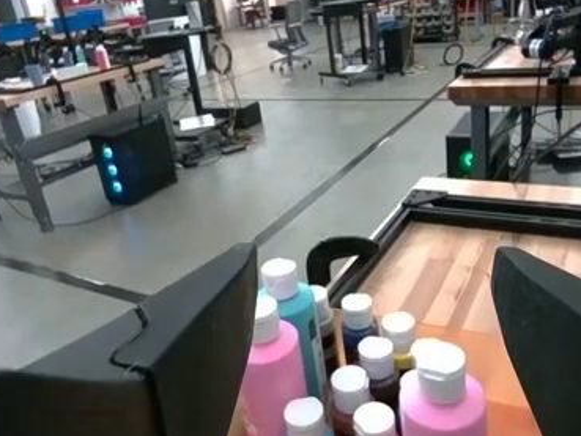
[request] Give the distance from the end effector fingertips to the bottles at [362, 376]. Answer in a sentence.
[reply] From the fingertips, the distance to the bottles at [362, 376] comes to 281 mm.
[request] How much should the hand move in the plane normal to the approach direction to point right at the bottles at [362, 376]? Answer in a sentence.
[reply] The alignment correction needed for the bottles at [362, 376] in the tool frame is 10 mm right and 196 mm down.
